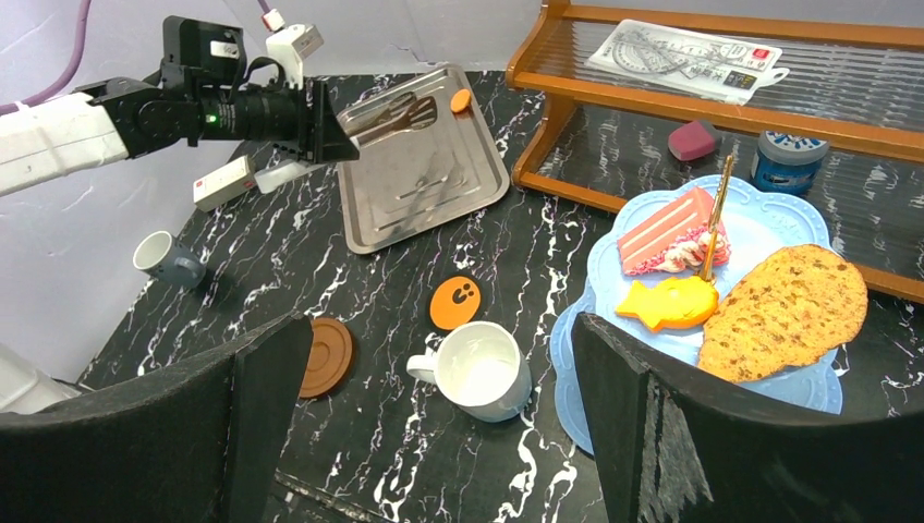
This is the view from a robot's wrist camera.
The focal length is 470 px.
Prompt: Would getting the white mug seen at x=479, y=371 to the orange fish cake seen at x=667, y=303 involve moving it closer to the camera or farther from the camera?
Response: Closer.

Prompt: Relative to the white mug seen at x=479, y=371, is the pink cake seen at x=667, y=231 on the left or the right in the image?
Response: Right.

Prompt: Is the cookie seen at x=787, y=311 at a distance of at most 40 cm from the gripper's fingertips, in a straight line?
Response: Yes.

Prompt: Is the hand placed to the right of the orange fish cake seen at x=667, y=303?
Response: No.

Prompt: If the robot picked up the white mug seen at x=479, y=371, would it need to carry it left or right to reach the light-blue stand seen at x=763, y=234?
Response: Right.

Prompt: If a person carried the white mug seen at x=479, y=371 to the pink cake seen at x=667, y=231, would they be moving it farther from the camera or closer to the camera?
Response: Closer.

Prompt: Which way, up or down in the image, would the pink cake seen at x=667, y=231 have to slide to end up at the white mug seen at x=479, y=371?
Response: Down.

